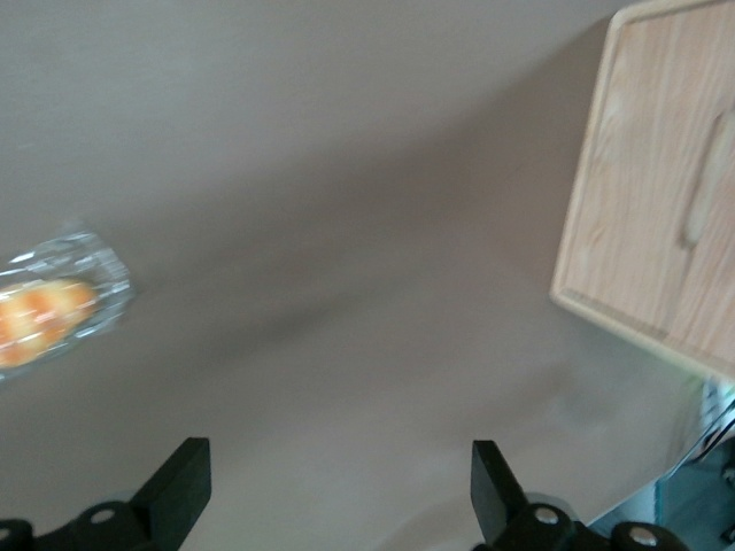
[request] Quick one: depth of the wrapped bun at (47, 316)? No need to be exact.
[reply] About 36 centimeters.
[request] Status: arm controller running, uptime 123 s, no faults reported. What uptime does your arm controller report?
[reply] My arm controller reports an uptime of 123 s.
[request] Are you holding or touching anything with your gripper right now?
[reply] No, my gripper's two black fingers are apart with nothing between them.
[request] I need to know if the surface at (310, 340) is closer than 70 centimeters to the camera.
[reply] Yes.
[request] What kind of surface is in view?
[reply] A plain, light grayish surface
[request] What's the depth to the surface at (626, 336)? No need to be exact.
[reply] About 48 centimeters.
[request] How far is the surface at (626, 336) away from the wrapped bun at (47, 316)? No need to be exact.
[reply] About 55 centimeters.
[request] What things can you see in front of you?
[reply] I can see what looks like a bread roll in clear plastic, a light wooden box-like object, and some dark cables at the edge.
